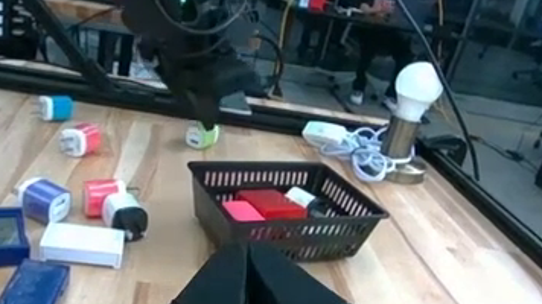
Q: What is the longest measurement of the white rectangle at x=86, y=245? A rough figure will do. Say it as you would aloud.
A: six centimetres
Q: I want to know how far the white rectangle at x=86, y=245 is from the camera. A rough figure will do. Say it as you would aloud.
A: thirty-eight centimetres
